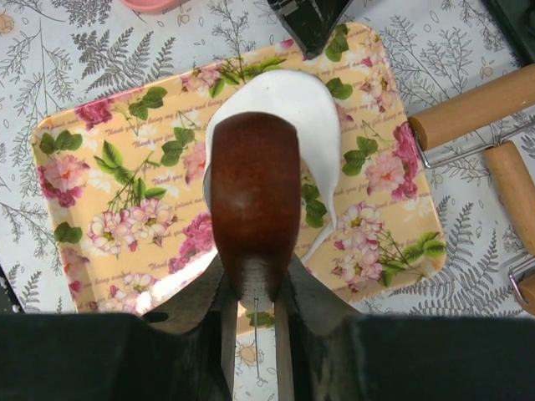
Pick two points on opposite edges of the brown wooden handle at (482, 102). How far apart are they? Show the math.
Actual size: about 2.9 cm
Edge pixels: (476, 88), (491, 122)
Size in the image = sqrt((491 - 476)^2 + (122 - 88)^2) = 37 px
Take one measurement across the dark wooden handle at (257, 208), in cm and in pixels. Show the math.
Actual size: about 1.6 cm
Edge pixels: (211, 208), (299, 208)
Size in the image = 299 - 211 = 88 px
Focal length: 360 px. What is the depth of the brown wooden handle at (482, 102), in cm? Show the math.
Depth = focal length * actual size / size in the image = 360 * 2.9 / 37 = 28.2 cm
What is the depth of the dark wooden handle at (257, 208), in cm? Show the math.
Depth = focal length * actual size / size in the image = 360 * 1.6 / 88 = 6.5 cm
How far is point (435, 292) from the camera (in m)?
0.30
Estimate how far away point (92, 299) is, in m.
0.30
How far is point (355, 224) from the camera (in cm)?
29.5
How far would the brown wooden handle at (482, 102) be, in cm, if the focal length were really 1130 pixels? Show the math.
Depth = focal length * actual size / size in the image = 1130 * 2.9 / 37 = 88.6 cm
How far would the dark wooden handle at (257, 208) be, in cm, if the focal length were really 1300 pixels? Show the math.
Depth = focal length * actual size / size in the image = 1300 * 1.6 / 88 = 23.6 cm
